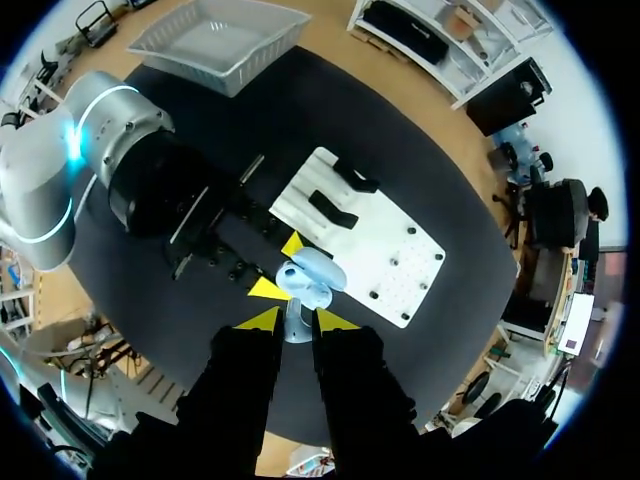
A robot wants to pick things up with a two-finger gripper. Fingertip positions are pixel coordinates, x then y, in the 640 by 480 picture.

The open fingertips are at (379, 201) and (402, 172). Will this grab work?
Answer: No

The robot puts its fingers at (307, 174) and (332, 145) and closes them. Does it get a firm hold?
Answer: No

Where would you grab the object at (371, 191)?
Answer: [[344, 191], [357, 169]]

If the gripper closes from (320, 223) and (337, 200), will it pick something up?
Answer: Yes

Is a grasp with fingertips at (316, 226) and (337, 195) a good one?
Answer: Yes

